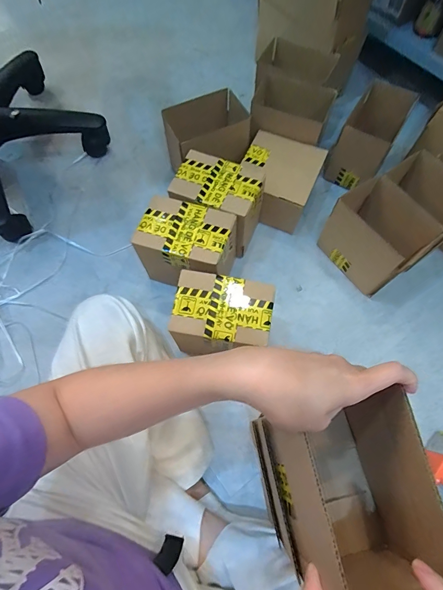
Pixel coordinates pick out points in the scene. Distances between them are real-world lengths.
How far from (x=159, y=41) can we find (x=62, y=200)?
0.64 m

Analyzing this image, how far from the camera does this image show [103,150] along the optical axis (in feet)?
2.62

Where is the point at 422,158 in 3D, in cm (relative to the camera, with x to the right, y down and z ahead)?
(37.2, -25.3, 61.8)

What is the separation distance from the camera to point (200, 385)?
24.6 cm

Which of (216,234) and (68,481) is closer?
(68,481)

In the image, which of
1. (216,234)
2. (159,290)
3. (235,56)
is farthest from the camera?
(235,56)

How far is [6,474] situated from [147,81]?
1.02 meters

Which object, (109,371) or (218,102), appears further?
(218,102)

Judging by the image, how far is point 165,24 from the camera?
1035 millimetres

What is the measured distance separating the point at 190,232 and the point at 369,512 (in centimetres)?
44.5

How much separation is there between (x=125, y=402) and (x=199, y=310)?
0.24 meters

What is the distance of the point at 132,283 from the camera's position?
2.280 feet

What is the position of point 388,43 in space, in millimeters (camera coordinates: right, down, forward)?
(411, -617, 819)

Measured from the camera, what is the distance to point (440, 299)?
26.80 inches

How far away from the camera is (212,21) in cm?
98.7

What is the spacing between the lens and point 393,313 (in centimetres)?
66.7

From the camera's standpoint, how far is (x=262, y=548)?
17.65 inches

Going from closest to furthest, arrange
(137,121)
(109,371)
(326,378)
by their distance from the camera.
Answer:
(326,378)
(109,371)
(137,121)

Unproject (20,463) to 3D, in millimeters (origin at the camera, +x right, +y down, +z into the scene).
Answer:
(-152, 127, 252)

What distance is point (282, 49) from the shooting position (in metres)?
0.75

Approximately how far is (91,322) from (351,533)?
0.43 meters

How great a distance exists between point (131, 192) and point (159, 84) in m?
0.39

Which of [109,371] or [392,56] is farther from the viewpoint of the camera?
[392,56]
